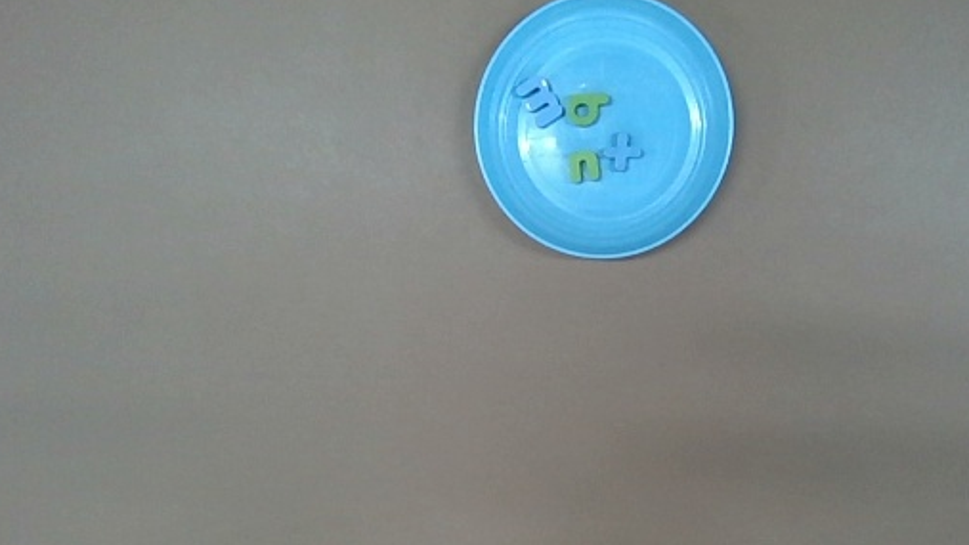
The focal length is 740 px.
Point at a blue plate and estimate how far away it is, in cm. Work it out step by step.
Position in the image: (604, 111)
Opposite edges: (474, 124), (732, 124)
Apparent span = 732 − 474 = 258 px
Real span ≈ 19.9 cm
Depth = focal length × real span / apparent span = 740 × 19.9 / 258 = 57.1 cm
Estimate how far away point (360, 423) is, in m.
0.646
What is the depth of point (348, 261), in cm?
61.9
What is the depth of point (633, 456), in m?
0.646
